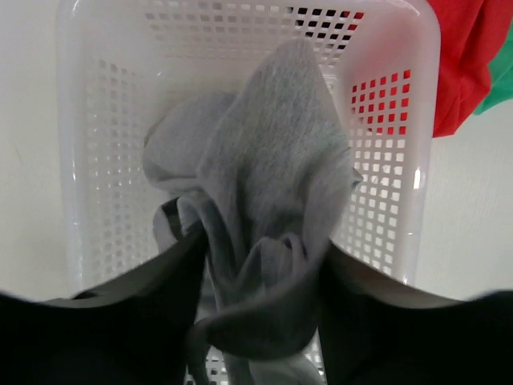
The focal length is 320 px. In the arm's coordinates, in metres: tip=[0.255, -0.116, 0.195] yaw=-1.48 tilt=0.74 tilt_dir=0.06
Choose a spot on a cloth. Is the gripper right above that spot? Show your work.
Cloth: at (474, 26)
Going straight down, the gripper lands at: (255, 233)
Offset right in the image ≈ 0.181 m
Offset up in the image ≈ 0.140 m
Image right, in the arm's axes = (cos(yaw), sin(yaw)) = (cos(-1.48), sin(-1.48)) = (0.091, -0.996)
Image up, in the arm's axes = (-sin(yaw), cos(yaw)) = (0.996, 0.091)
Move = offset right × image right + offset up × image up = 0.181 × (0.091, -0.996) + 0.140 × (0.996, 0.091) = (0.156, -0.168) m
Goal = tip + move = (0.255, -0.116) + (0.156, -0.168) = (0.411, -0.284) m
Length of the move = √(0.156² + (-0.168)²) = 0.229 m
Lined up (within 0.02 m)? 0.229 ≥ 0.02, so no
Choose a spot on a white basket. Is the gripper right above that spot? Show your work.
White basket: at (136, 56)
Going straight down, the gripper lands at: (255, 233)
Offset right in the image ≈ -0.100 m
Offset up in the image ≈ 0.121 m
Image right, in the arm's axes = (cos(yaw), sin(yaw)) = (cos(-1.48), sin(-1.48)) = (0.091, -0.996)
Image up, in the arm's axes = (-sin(yaw), cos(yaw)) = (0.996, 0.091)
Move = offset right × image right + offset up × image up = -0.100 × (0.091, -0.996) + 0.121 × (0.996, 0.091) = (0.111, 0.111) m
Goal = tip + move = (0.255, -0.116) + (0.111, 0.111) = (0.366, -0.005) m
Length of the move = √(0.111² + 0.111²) = 0.157 m
Lined up (within 0.02 m)? 0.157 ≥ 0.02, so no
